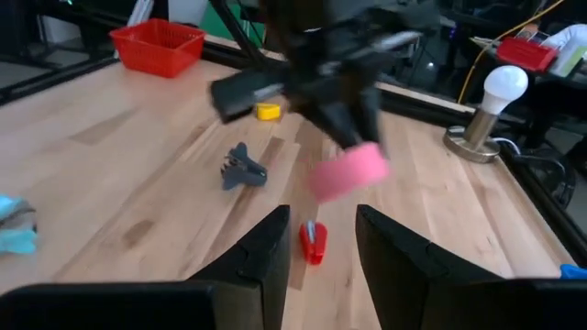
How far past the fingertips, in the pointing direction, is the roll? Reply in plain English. 0.080 m from the fingertips.
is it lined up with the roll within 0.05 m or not Yes
